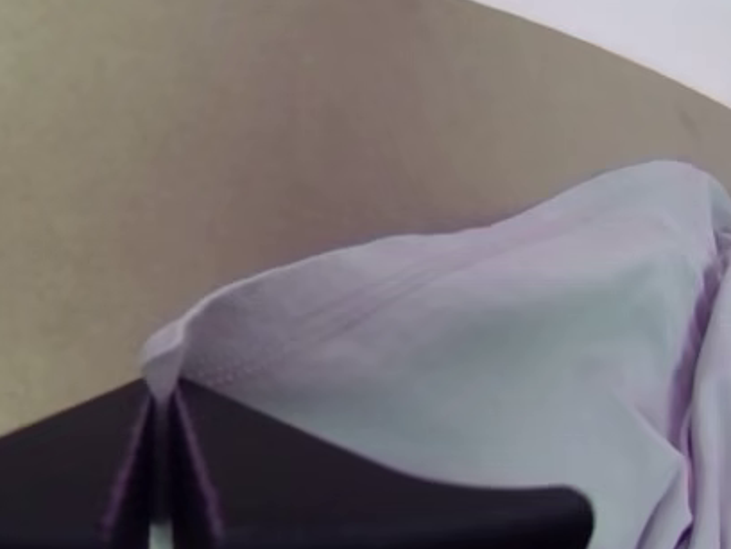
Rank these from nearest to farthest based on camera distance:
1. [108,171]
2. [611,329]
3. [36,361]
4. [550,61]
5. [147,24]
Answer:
[36,361] → [108,171] → [147,24] → [611,329] → [550,61]

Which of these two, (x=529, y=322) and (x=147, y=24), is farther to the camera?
(x=529, y=322)

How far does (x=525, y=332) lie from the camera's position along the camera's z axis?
9.26 inches

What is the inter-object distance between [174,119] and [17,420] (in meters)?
0.109

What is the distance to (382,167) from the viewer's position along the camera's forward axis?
0.778 feet

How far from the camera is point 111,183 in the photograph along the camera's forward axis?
174 mm

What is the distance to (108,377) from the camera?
15.8cm

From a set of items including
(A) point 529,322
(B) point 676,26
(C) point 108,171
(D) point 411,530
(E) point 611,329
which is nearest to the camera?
(D) point 411,530

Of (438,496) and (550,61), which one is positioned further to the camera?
(550,61)

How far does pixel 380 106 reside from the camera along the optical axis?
0.814 feet

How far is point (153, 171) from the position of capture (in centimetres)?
18.3

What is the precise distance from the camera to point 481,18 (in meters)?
0.318

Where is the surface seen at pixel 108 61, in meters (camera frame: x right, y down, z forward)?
(-0.083, -0.072, 0.186)

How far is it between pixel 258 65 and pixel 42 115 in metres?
0.085

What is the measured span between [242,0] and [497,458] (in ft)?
0.663

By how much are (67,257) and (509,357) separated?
6.30 inches

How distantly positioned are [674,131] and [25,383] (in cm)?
45.1

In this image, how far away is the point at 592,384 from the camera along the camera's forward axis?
0.868 feet

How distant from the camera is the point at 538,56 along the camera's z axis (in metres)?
0.337

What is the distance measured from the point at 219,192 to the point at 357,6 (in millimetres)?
126

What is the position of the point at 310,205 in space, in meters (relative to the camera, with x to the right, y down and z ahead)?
(-0.019, -0.024, 0.213)

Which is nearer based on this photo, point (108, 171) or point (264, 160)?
point (108, 171)

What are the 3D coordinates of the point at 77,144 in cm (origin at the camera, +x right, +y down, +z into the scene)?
(-8.7, -4.0, 17.2)
